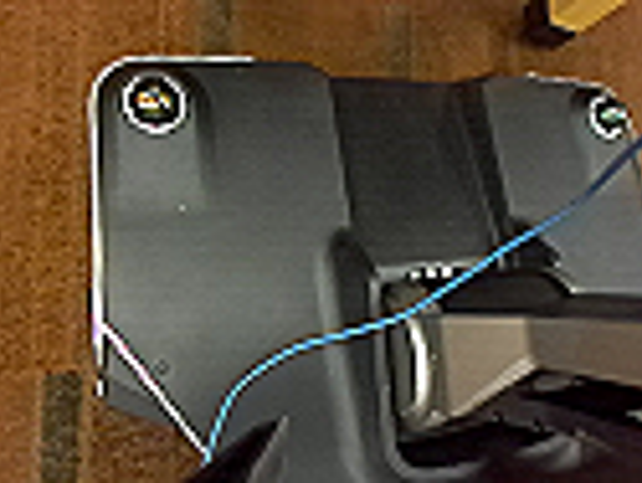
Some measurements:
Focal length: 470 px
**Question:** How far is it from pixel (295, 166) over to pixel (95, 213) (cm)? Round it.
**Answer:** about 18 centimetres

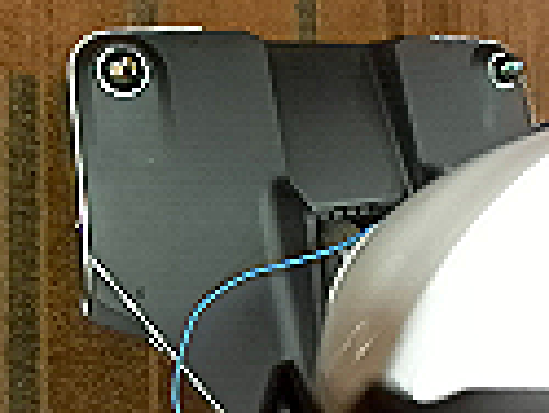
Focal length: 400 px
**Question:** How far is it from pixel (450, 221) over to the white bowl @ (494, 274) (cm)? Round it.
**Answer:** about 2 centimetres

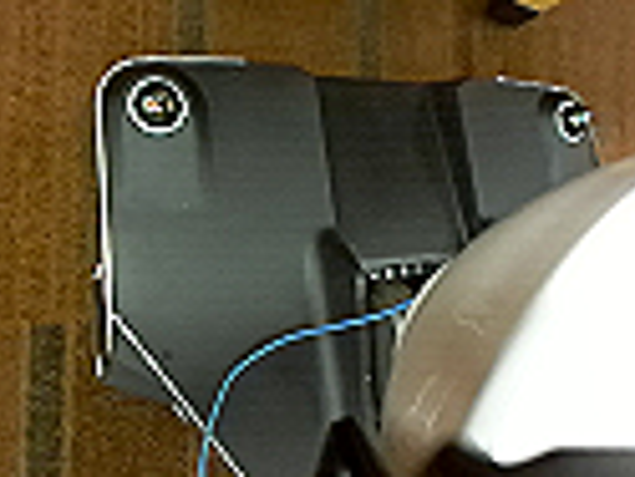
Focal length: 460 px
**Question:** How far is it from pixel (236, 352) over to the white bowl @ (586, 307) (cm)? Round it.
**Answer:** about 35 centimetres

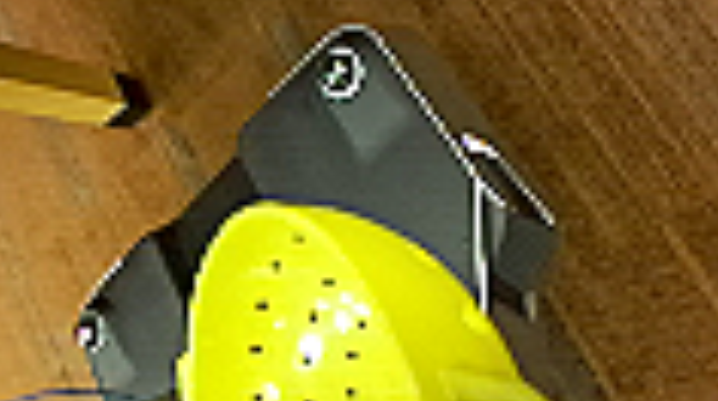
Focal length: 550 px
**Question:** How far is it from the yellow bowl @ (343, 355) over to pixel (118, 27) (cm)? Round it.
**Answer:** about 122 centimetres

